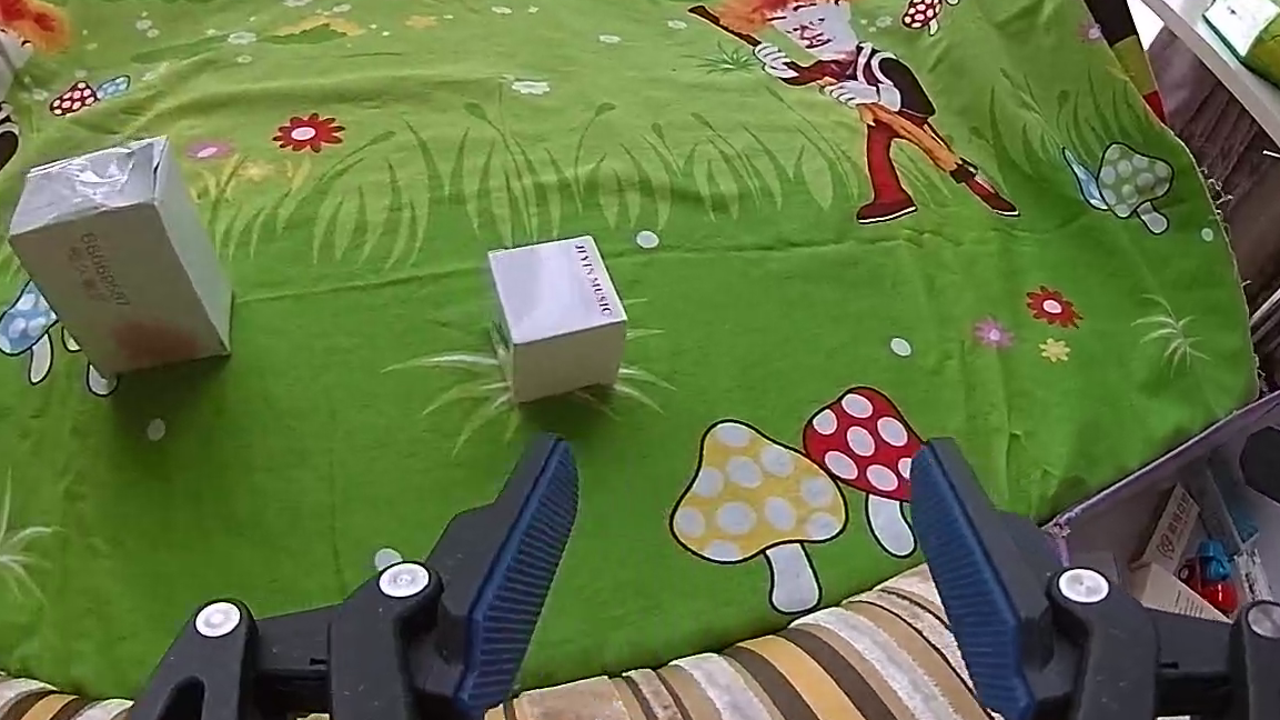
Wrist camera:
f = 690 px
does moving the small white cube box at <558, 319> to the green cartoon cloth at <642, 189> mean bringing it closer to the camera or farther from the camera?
farther
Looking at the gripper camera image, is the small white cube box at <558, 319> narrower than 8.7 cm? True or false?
true
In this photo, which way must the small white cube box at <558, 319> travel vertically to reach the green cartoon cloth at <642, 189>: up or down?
up
